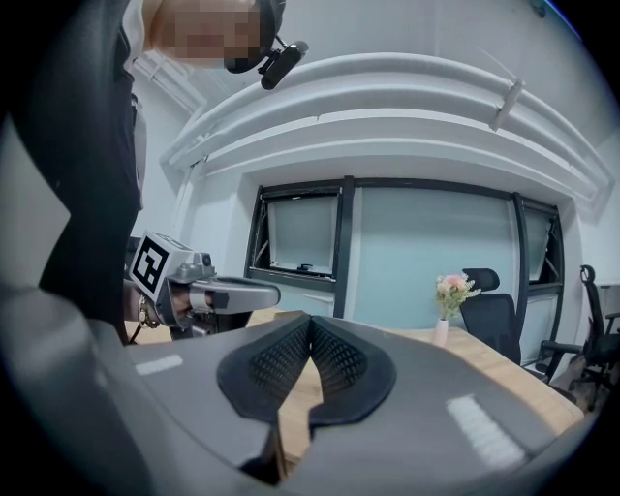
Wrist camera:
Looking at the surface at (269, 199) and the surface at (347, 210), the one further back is the surface at (269, 199).
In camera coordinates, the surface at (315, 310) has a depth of 1172 millimeters.
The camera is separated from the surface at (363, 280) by 1105 millimeters.
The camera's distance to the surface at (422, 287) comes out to 938 millimeters.
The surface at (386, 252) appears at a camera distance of 1078 millimeters.
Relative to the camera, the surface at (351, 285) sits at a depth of 1108 millimeters.
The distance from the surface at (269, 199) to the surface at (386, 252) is 1202 millimeters.
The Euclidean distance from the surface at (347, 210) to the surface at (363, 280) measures 570 millimeters.
